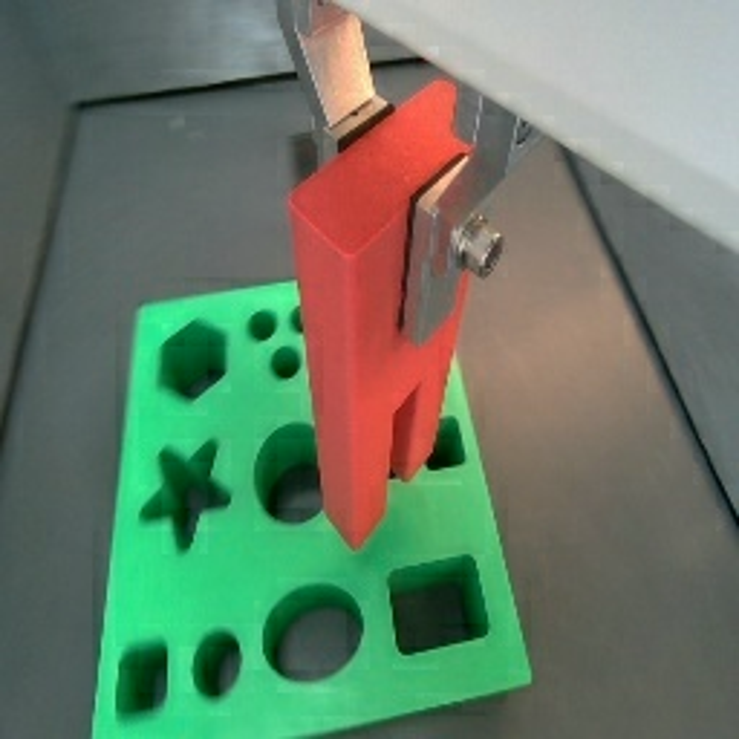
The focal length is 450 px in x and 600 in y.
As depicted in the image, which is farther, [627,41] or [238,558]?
[238,558]

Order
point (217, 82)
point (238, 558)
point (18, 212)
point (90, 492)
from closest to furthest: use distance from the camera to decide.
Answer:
point (238, 558), point (90, 492), point (18, 212), point (217, 82)

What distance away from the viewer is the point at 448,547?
0.878ft

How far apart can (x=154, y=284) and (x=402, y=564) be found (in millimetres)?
300

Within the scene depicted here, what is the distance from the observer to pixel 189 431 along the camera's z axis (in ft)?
0.982

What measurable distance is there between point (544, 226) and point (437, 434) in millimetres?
226

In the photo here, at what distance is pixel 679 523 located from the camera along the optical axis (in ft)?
1.058

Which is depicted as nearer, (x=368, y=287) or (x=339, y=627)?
(x=368, y=287)

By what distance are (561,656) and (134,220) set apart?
1.521 ft

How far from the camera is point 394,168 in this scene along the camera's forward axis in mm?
121

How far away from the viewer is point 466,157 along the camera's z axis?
0.120m

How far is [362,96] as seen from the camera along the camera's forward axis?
0.130 m

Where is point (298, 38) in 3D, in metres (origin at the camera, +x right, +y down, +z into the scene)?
(-0.016, -0.064, 0.115)

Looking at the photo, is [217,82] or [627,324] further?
[217,82]

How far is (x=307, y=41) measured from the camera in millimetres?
115

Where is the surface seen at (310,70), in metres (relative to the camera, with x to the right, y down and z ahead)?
(-0.013, -0.060, 0.119)

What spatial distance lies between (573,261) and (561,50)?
1.311 feet

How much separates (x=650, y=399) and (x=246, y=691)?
339mm

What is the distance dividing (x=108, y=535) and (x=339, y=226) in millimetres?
295

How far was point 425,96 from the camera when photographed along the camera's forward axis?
0.448 ft

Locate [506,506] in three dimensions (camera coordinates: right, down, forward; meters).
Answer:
(0.106, 0.073, 0.329)

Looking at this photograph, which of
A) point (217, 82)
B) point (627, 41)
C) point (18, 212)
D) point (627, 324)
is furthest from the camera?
point (217, 82)

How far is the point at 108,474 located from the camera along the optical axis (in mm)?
339
